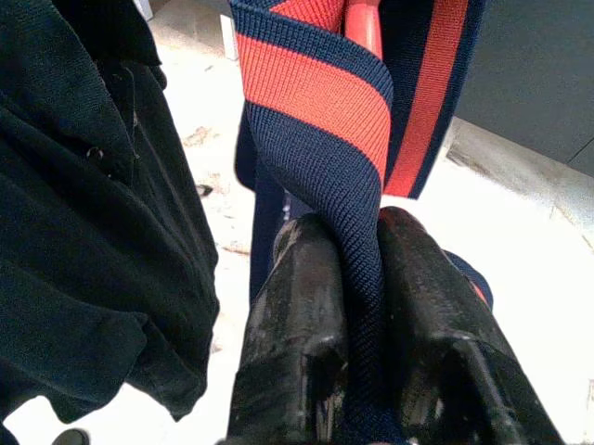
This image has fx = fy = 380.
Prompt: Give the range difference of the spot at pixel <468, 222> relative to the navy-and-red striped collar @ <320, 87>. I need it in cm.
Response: 86.1 cm.

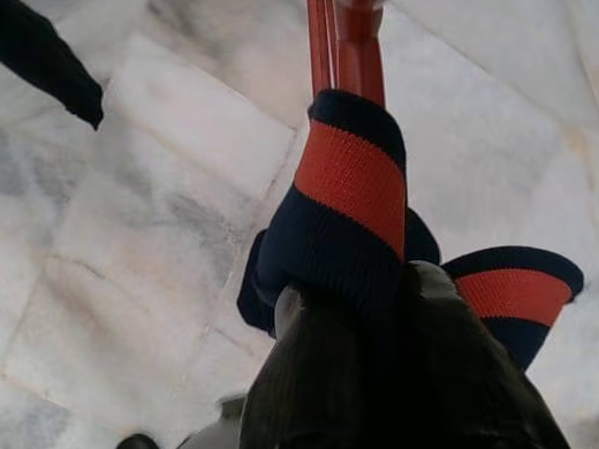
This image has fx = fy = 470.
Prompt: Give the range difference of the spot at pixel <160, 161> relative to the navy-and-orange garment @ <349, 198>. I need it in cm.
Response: 60.9 cm.

